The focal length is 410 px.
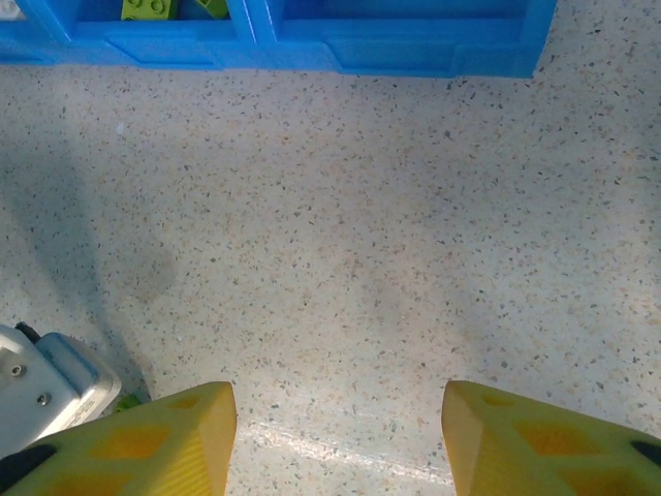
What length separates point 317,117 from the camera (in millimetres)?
279

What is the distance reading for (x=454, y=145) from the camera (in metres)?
0.253

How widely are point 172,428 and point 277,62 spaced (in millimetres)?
236

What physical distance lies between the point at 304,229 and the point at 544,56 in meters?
0.184

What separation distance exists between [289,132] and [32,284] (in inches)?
9.96

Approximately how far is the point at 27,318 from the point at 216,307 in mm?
179

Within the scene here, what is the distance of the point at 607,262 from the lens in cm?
22.6

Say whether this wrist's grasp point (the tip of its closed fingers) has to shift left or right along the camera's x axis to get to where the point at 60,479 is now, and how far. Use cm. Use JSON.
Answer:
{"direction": "left", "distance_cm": 4.0}

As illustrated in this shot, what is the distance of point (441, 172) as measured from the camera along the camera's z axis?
25.4cm

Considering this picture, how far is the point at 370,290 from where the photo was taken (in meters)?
0.261

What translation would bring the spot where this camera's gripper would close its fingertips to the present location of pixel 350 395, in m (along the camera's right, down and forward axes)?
(0.011, 0.057, 0.166)

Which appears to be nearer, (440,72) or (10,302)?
(440,72)

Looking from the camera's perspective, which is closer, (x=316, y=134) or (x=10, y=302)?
(x=316, y=134)

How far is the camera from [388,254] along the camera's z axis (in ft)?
0.850

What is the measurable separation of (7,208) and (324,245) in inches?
11.47

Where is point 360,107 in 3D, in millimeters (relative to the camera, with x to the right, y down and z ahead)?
(19, -97, 271)

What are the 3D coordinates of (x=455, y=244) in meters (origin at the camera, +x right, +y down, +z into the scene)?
(0.076, -0.005, 0.249)

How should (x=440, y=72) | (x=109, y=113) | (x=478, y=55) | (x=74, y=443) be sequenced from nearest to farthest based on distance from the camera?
(x=74, y=443) < (x=478, y=55) < (x=440, y=72) < (x=109, y=113)

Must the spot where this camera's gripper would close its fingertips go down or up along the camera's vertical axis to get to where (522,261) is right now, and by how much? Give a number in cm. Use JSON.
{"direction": "up", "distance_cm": 2.9}

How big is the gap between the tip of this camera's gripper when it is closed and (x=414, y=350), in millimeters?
167

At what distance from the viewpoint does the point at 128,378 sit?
0.304 meters

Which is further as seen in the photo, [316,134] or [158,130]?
[158,130]

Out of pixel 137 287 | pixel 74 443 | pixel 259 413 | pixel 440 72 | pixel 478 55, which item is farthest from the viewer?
pixel 137 287

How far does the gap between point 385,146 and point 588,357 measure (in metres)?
0.173

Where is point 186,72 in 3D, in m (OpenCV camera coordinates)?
(-0.113, -0.139, 0.311)

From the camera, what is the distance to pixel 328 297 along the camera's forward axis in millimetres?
267

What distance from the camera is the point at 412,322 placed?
0.252m
